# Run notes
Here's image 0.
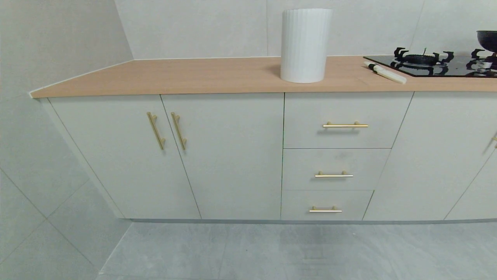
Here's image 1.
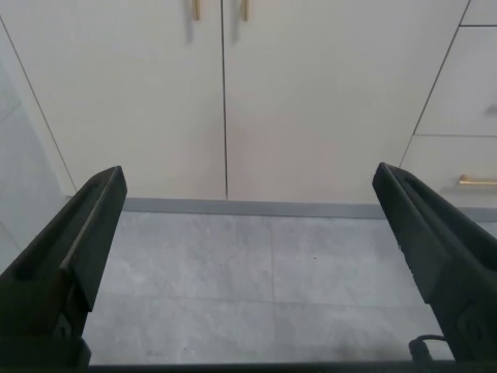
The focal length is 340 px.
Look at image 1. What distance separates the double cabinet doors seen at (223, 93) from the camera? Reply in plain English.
The distance from the camera to the double cabinet doors seen at (223, 93) comes out to 0.709 m.
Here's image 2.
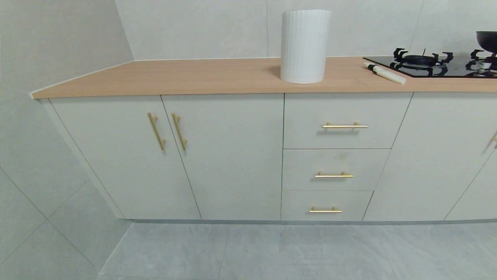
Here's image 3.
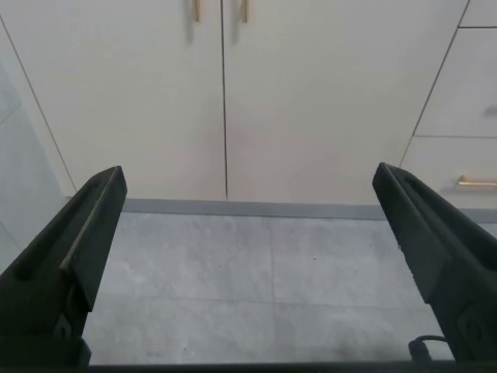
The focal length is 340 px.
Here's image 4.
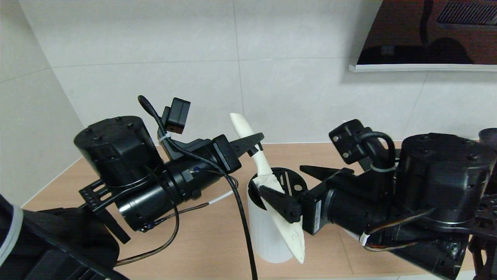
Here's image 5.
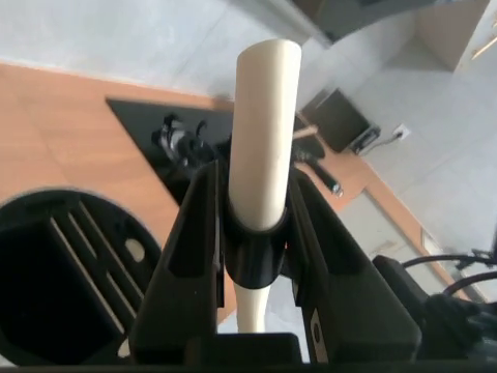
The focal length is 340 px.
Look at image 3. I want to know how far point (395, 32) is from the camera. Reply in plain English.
The distance from the camera to point (395, 32) is 0.622 m.
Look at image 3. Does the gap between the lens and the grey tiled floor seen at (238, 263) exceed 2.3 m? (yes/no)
no
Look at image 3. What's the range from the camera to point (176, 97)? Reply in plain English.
Measured from the camera, point (176, 97) is 0.712 m away.
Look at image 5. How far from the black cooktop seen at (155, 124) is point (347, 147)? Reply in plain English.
The distance of point (347, 147) from the black cooktop seen at (155, 124) is about 1.168 m.
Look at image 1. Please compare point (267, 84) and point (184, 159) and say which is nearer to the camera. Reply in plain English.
Checking point (267, 84) against point (184, 159), the one with less depth is point (267, 84).
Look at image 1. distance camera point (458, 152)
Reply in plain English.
The range from the camera to point (458, 152) is 0.813 m.
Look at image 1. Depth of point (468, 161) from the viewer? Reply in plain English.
Along the camera's viewing axis, point (468, 161) is 0.832 m out.
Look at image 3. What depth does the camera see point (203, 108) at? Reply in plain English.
Point (203, 108) sits 0.733 m from the camera.
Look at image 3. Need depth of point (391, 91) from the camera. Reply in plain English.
The z-distance from the camera to point (391, 91) is 0.702 m.
